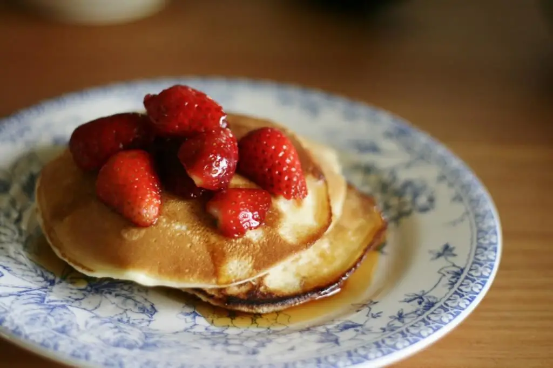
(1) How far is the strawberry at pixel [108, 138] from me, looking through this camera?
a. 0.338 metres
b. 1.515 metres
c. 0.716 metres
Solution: a.
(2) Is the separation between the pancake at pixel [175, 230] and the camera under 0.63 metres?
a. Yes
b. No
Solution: a.
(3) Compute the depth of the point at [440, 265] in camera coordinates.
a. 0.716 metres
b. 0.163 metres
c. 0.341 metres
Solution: c.
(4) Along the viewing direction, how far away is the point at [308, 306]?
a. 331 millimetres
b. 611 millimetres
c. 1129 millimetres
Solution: a.
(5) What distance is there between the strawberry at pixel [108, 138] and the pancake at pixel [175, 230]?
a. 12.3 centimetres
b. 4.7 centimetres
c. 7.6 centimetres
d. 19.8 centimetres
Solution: b.
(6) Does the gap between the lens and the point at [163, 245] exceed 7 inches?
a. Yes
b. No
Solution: a.
